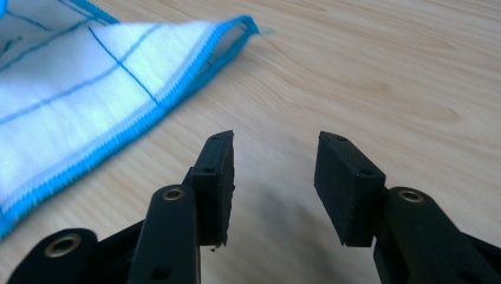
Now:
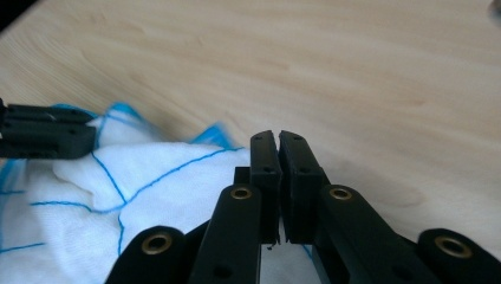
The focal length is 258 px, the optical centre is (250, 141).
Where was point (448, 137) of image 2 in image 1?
[478, 73]
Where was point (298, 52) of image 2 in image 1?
[334, 0]
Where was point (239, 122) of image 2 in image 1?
[277, 46]
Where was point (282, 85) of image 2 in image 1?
[320, 22]
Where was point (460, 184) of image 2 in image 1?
[491, 107]
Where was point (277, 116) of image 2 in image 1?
[316, 44]
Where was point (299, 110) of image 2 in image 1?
[338, 42]
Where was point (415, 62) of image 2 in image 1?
[443, 17]
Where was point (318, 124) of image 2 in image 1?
[357, 54]
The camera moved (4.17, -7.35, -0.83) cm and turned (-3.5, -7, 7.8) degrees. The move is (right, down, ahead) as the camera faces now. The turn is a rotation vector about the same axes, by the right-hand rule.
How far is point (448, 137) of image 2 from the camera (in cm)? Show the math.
In image 1: (478, 73)
Lens distortion: small
Without the rotation = (478, 73) rotated by (3.5, 7, -7.8) degrees = (533, 8)
Disparity in y = 8 - 137 = -129 px
Pixels from centre = 8 - 141 = -133 px
Depth = (focal length · move down - pixels from centre · move ahead) / disparity = (258 · (-7.35) - (-133) · (-0.83)) / (-129) = (-1896.3 - 110.39) / (-129) = -2006.69 / (-129) = 15.6 cm
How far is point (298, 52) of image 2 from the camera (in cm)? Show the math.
In image 1: (334, 0)
Lens distortion: small
Without the rotation = (334, 0) rotated by (3.5, 7, -7.8) degrees = (351, -42)
Disparity in y = -42 - 52 = -94 px
Pixels from centre = -42 - 141 = -183 px
Depth = (focal length · move down - pixels from centre · move ahead) / disparity = (258 · (-7.35) - (-183) · (-0.83)) / (-94) = (-1896.3 - 151.89) / (-94) = -2048.19 / (-94) = 21.8 cm
